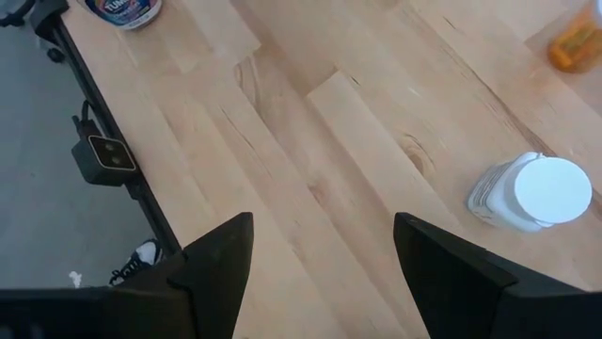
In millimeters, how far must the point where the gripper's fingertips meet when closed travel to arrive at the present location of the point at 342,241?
185

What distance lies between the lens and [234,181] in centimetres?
32.1

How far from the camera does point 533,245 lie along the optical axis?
24.8cm

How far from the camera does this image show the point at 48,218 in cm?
134.9

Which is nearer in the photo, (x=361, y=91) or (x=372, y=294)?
(x=372, y=294)

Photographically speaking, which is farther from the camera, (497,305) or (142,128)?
(142,128)

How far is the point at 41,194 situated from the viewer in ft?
4.51

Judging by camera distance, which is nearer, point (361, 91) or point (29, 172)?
point (361, 91)

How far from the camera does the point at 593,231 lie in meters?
0.24

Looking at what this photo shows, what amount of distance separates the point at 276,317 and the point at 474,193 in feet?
0.69

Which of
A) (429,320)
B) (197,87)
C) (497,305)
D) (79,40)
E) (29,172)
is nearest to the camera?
(497,305)

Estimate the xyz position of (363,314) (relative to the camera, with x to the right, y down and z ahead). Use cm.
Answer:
(5.8, 12.9, 27.3)

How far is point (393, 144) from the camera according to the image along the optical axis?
285 millimetres

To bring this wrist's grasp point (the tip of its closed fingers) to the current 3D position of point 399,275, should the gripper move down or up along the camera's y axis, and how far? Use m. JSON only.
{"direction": "down", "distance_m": 0.074}

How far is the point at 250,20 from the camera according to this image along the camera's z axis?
13.39 inches

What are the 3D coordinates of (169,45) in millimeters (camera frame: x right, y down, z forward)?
(-153, -149, 364)

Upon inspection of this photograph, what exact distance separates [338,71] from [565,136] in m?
0.20

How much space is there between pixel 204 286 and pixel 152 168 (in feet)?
1.05

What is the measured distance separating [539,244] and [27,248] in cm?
181.7

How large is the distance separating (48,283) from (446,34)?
66.90 inches

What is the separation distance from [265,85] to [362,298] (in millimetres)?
231

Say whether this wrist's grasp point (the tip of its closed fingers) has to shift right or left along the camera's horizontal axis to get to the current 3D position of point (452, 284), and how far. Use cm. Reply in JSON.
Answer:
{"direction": "right", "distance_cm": 2.7}

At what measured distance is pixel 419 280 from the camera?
0.294ft

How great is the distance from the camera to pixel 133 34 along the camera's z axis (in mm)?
381

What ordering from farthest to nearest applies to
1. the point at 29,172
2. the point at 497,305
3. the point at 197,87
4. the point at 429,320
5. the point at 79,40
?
the point at 29,172
the point at 79,40
the point at 197,87
the point at 429,320
the point at 497,305

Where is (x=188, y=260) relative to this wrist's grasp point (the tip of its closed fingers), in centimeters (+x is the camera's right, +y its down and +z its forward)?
(-3.5, 0.2, -4.0)

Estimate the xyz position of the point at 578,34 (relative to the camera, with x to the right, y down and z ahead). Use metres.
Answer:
(0.206, -0.100, 0.225)
